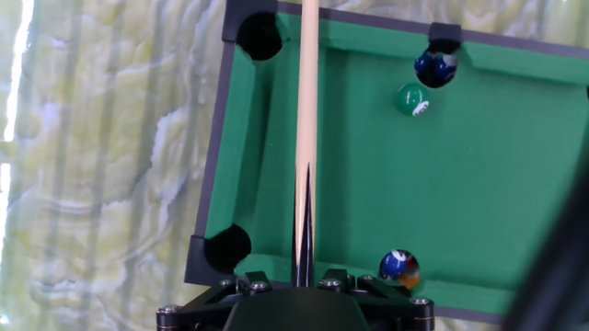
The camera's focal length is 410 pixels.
- Looking at this photo, what's the depth of the point at (106, 54)?
- 40.2 cm.
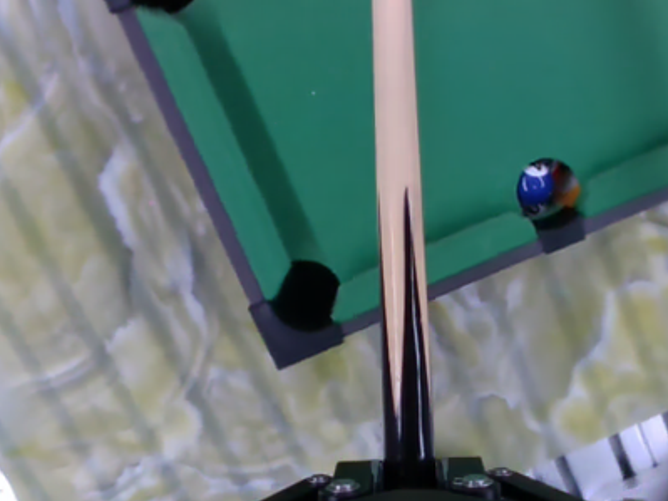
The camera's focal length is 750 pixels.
- Looking at this photo, what's the depth of the point at (660, 168)?
- 39.2 cm.
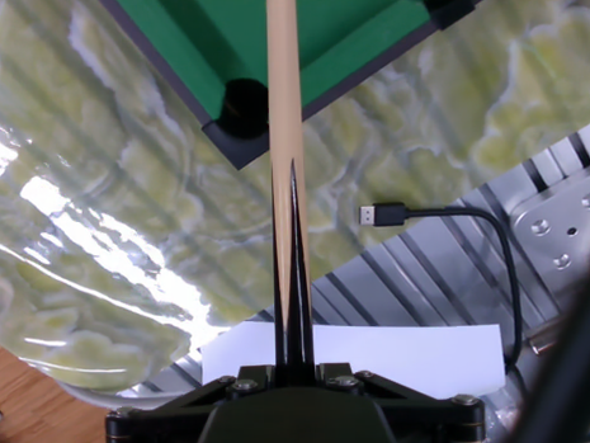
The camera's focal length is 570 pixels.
- Looking at this photo, what's the depth of the point at (250, 326)?
- 57.3 cm.
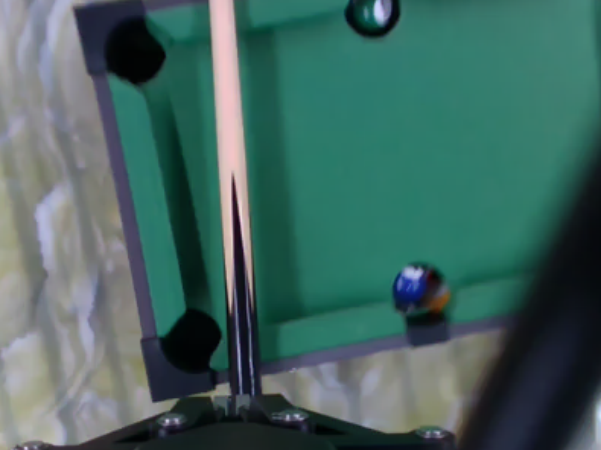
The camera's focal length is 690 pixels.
- Looking at this photo, what's the depth of the point at (228, 171)?
- 39.3 cm.
